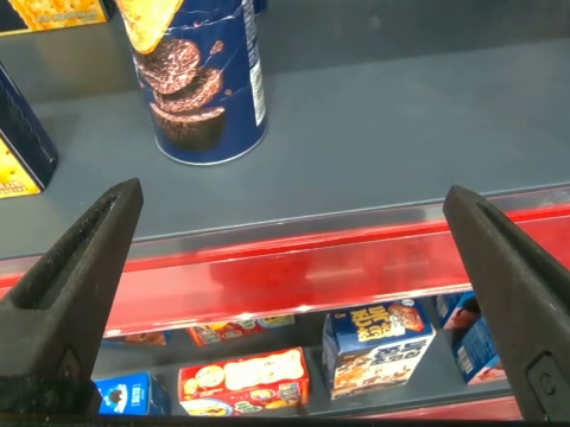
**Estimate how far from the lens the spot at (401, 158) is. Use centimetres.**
21.1 cm or so.

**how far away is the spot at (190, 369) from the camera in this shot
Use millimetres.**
It's about 455 mm away.

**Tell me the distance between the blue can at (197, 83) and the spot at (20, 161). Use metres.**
I'd say 0.101 m.

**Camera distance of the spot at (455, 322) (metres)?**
Around 0.547 m.

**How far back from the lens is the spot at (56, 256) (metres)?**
Around 0.087 m.

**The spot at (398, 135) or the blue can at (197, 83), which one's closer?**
Pretty sure it's the blue can at (197, 83).

